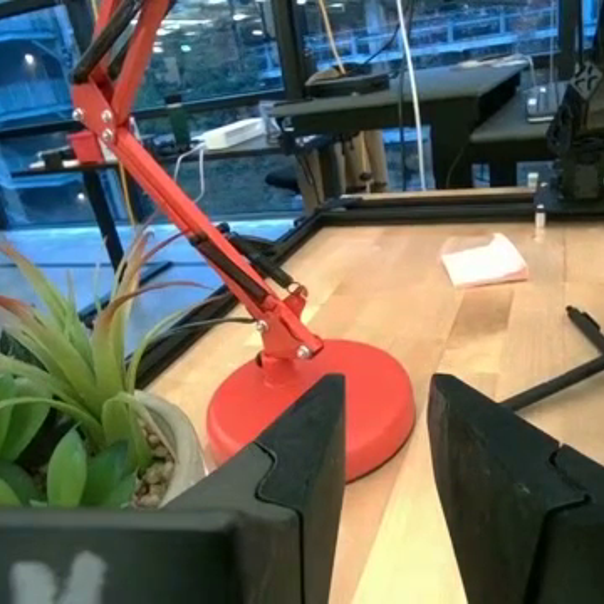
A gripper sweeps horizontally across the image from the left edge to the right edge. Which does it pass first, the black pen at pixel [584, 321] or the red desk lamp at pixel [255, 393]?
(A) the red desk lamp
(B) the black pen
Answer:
(A) the red desk lamp
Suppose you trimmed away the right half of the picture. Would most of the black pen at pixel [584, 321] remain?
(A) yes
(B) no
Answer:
(B) no
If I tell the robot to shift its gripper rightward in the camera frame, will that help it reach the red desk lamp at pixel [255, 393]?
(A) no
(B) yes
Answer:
(A) no
